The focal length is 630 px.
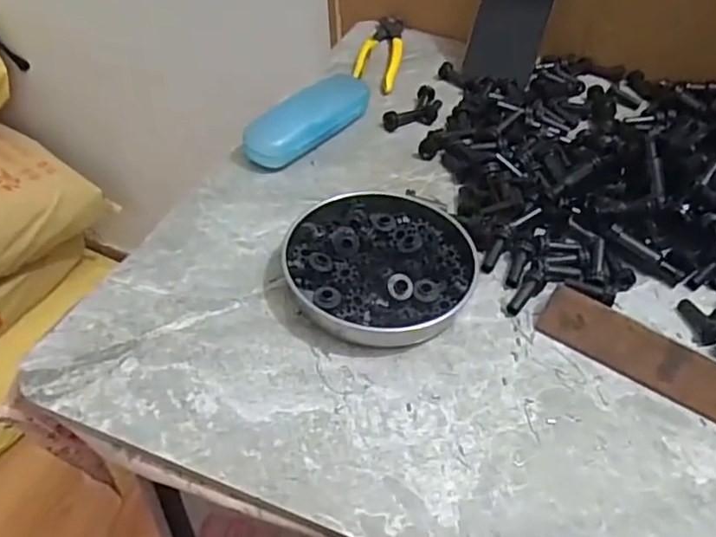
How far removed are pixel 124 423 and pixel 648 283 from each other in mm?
395

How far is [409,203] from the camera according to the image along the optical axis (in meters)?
0.53

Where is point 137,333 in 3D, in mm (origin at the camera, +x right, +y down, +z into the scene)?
(-150, 44, 436)

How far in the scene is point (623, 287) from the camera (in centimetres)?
48.3

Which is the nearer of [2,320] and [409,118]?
[409,118]

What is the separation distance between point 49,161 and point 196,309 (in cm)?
88.6

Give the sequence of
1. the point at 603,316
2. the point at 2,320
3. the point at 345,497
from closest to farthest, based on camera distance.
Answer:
the point at 345,497 < the point at 603,316 < the point at 2,320

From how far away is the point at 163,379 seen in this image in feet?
1.35

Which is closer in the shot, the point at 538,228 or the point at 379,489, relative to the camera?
the point at 379,489

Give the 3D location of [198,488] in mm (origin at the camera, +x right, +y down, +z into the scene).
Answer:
(-92, 127, 369)

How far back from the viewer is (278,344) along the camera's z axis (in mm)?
436

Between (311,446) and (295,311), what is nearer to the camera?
(311,446)

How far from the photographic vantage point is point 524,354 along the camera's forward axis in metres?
0.44

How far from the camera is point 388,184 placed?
0.58 metres

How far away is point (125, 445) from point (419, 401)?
18.1 centimetres

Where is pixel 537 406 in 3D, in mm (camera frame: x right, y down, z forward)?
(117, 90, 409)

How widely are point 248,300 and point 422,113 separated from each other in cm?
30.2

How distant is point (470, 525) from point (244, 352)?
18.2 centimetres

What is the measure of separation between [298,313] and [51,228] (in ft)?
2.80

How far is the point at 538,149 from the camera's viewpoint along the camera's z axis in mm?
596

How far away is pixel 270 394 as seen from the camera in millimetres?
408

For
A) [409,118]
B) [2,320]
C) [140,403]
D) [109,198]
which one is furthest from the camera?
[109,198]

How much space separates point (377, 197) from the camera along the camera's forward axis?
1.740 ft
